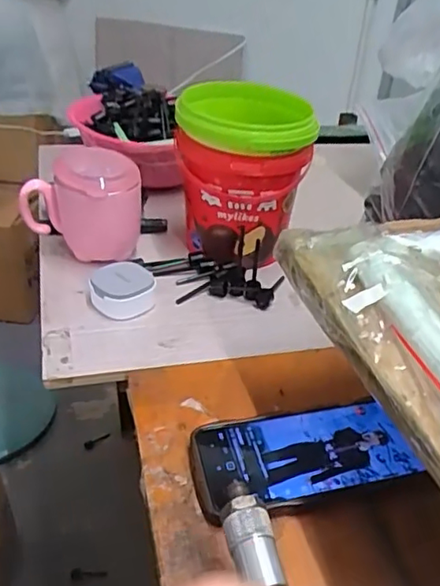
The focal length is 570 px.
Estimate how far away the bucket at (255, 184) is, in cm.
59.6
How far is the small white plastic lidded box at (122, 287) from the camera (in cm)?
52.9
